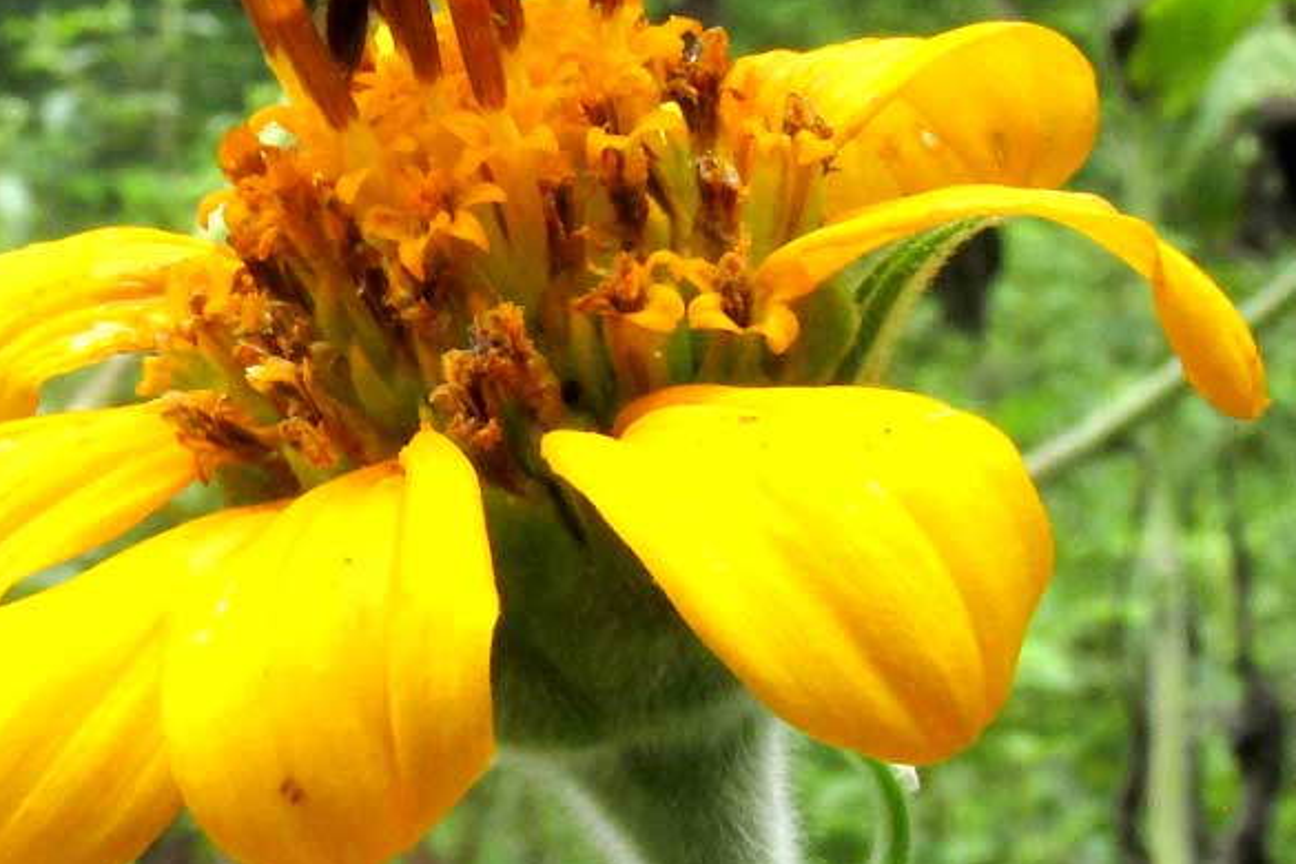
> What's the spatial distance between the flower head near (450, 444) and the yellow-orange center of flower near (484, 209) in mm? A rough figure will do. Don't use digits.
Nine millimetres
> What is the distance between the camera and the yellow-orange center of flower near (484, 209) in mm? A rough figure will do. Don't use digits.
Eighty millimetres
